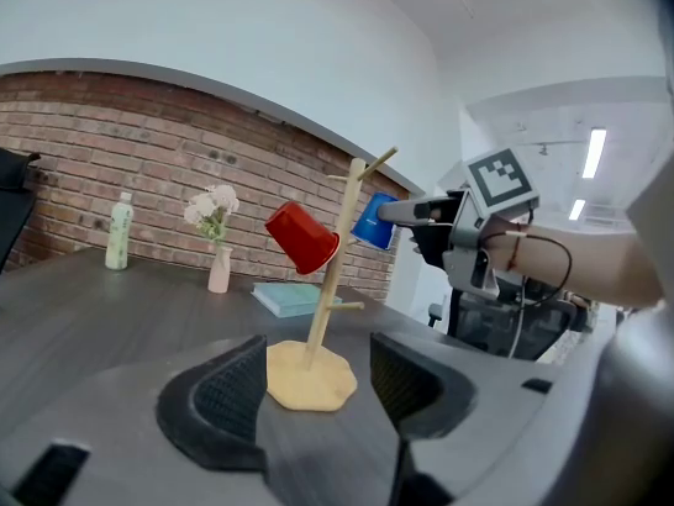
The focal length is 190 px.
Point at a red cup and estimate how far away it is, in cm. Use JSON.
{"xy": [305, 240], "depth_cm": 21.0}
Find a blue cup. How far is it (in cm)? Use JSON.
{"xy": [370, 231], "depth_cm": 25.4}
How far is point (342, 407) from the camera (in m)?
0.202
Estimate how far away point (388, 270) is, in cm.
114.1
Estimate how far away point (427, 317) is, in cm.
109.8
